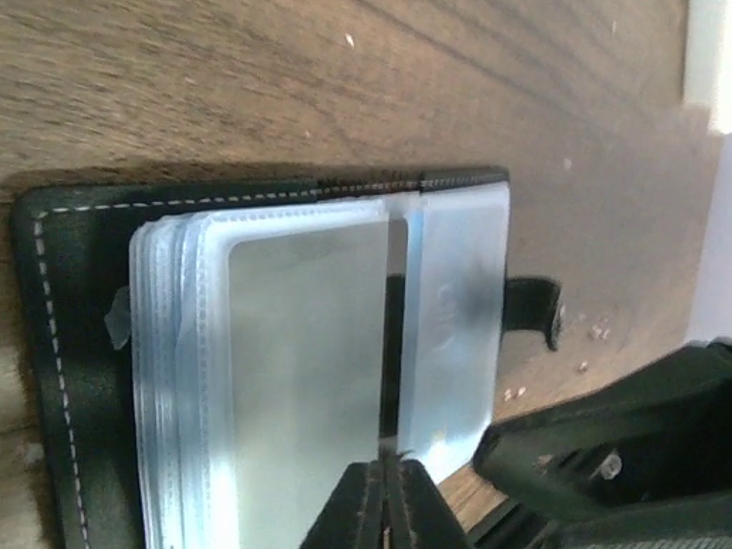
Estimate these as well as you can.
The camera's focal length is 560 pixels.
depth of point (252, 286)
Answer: Measured from the camera, point (252, 286) is 0.101 m away.
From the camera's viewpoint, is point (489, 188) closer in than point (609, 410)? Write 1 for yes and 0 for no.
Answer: 0
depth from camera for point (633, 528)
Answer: The estimated depth of point (633, 528) from the camera is 0.103 m.
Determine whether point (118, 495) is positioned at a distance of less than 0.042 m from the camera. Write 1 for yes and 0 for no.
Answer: 0
